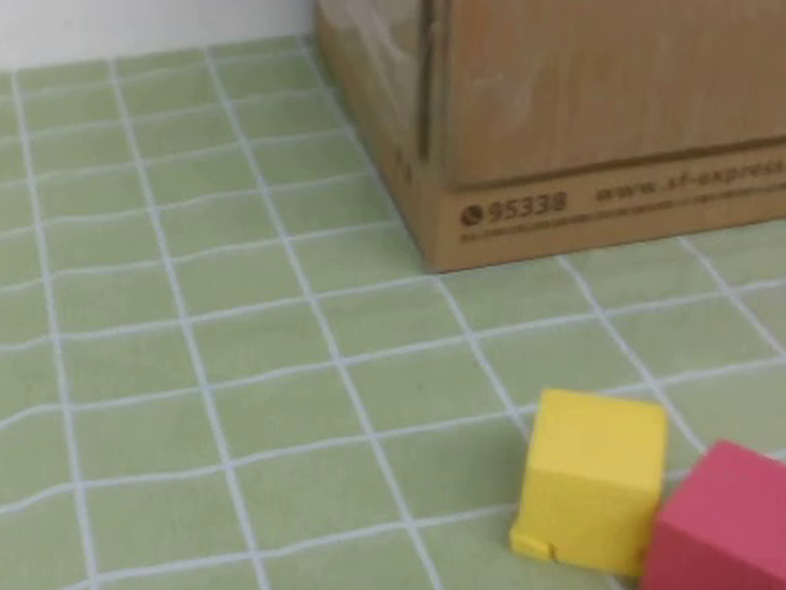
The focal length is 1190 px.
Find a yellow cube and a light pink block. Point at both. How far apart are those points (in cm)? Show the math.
Yellow cube: at (598, 449), depth ≈ 34.3 cm
Light pink block: at (745, 529), depth ≈ 31.5 cm
Difference across the image ≈ 3.5 cm
Depth difference = 34.3 − 31.5 = 2.8 cm
Distance = √(difference across the image² + depth difference²) = √(3.5² + 2.8²) = 4.5 cm
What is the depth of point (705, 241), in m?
0.471
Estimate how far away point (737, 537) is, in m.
0.314
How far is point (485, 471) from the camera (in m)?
0.388
